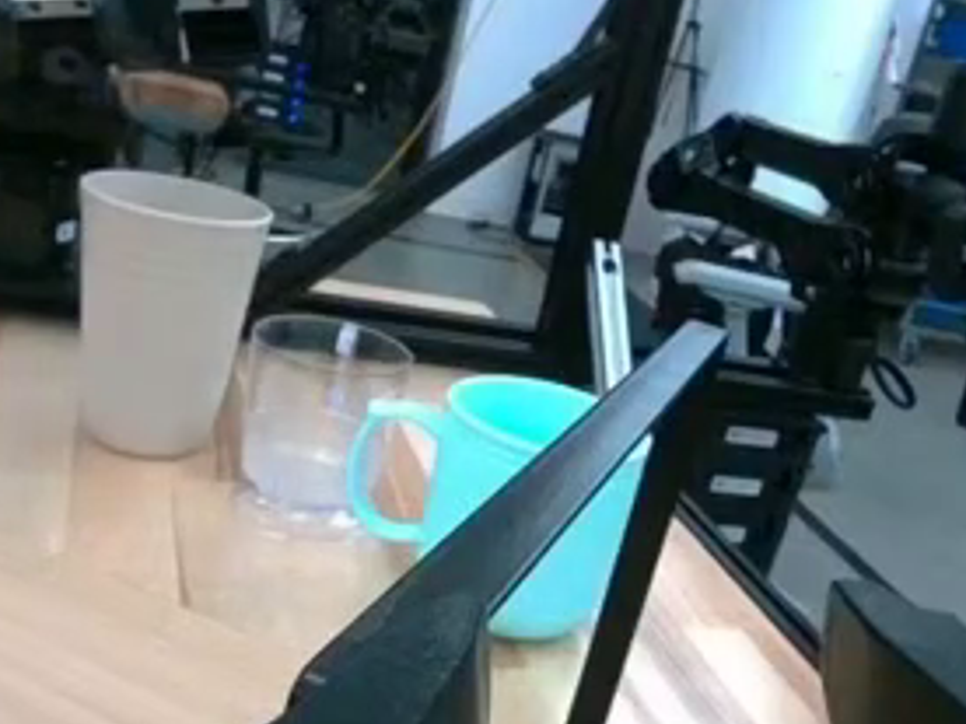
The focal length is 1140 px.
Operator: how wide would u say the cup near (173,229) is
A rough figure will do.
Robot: approx. 7 cm
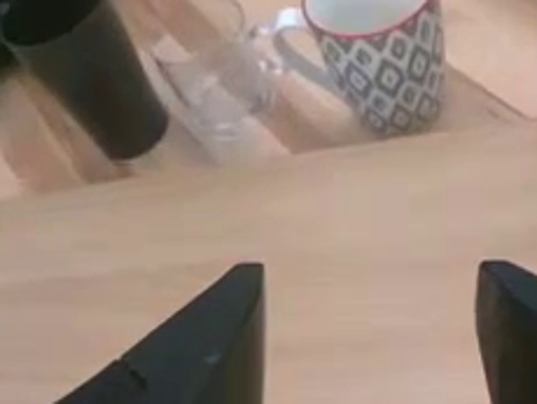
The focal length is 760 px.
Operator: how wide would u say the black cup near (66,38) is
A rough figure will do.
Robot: approx. 6 cm
